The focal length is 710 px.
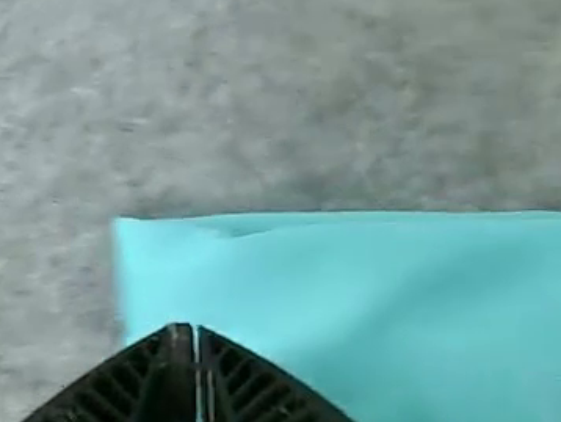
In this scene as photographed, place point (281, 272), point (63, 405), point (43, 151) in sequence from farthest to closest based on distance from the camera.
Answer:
point (43, 151) → point (281, 272) → point (63, 405)

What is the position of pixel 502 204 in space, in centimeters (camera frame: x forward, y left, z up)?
(21.2, -6.3, 0.2)

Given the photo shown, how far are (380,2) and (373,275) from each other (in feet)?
0.26

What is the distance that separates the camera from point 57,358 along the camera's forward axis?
0.20 m

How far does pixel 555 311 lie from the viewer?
6.83 inches

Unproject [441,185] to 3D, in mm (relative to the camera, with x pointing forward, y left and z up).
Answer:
(209, -46, 7)

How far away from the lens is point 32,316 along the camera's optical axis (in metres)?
0.19

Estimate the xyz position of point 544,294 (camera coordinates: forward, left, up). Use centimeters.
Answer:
(17.4, -6.2, -2.0)

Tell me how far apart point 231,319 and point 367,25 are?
9.2 centimetres

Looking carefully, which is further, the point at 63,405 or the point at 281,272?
the point at 281,272

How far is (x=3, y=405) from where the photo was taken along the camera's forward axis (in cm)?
19.4

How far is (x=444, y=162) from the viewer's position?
20.8 centimetres

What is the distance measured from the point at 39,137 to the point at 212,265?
0.214ft

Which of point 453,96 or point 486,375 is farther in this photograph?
point 453,96

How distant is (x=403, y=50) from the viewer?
8.01 inches

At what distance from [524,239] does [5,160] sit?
0.14 metres

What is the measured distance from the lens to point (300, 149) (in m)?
0.20

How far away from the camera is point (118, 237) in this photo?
0.20 m

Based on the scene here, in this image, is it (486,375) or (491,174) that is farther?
(491,174)

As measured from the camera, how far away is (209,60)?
0.20m

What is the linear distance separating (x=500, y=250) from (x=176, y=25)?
10.2 cm

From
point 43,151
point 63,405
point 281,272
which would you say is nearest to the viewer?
point 63,405

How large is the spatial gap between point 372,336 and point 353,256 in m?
0.02
